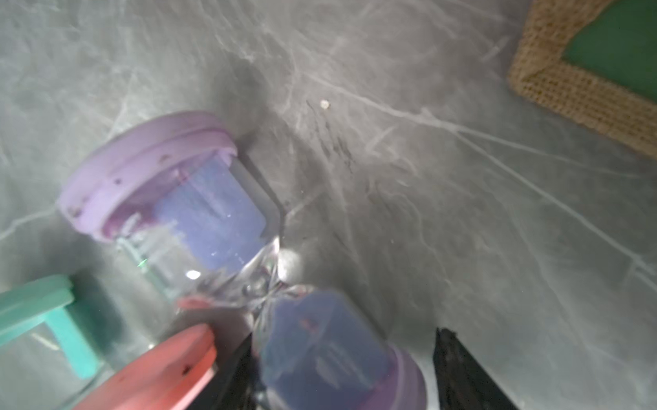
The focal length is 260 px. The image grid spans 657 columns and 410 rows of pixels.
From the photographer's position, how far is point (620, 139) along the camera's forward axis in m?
0.08

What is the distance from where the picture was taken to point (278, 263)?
10.3 cm

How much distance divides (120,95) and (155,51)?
20 mm

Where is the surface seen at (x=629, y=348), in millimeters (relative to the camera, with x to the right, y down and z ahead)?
(114, 51, 97)

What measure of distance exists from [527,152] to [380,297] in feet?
0.23

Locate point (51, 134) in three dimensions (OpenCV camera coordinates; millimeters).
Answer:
(-104, -25, 103)

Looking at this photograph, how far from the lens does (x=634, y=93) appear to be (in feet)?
0.26

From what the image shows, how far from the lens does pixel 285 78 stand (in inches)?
3.65

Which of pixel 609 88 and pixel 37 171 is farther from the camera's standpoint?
pixel 37 171

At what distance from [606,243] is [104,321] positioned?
7.66 inches

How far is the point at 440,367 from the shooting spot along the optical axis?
9.7 cm

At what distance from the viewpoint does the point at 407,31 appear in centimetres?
8.7

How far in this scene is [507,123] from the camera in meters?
0.09

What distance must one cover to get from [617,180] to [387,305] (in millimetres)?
90

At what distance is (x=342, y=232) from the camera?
0.10 m
